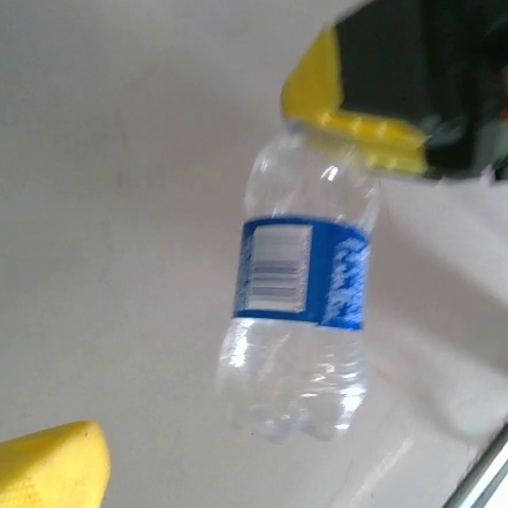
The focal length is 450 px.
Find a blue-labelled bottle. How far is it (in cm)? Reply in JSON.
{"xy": [292, 374], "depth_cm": 17.2}
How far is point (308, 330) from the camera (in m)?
0.173
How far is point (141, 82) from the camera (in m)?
0.419
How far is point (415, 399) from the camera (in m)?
0.415
